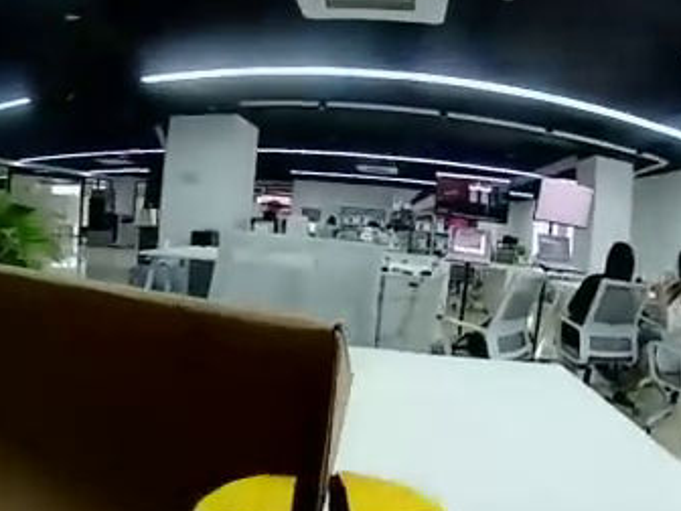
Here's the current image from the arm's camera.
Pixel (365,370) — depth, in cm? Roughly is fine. approx. 83 centimetres
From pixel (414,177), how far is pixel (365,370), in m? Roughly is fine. approx. 4.18 metres
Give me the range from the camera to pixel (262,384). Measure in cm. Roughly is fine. approx. 13 centimetres
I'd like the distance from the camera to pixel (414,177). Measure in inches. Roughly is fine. approx. 188 inches
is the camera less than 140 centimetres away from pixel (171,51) no
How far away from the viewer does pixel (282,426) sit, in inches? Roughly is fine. approx. 5 inches
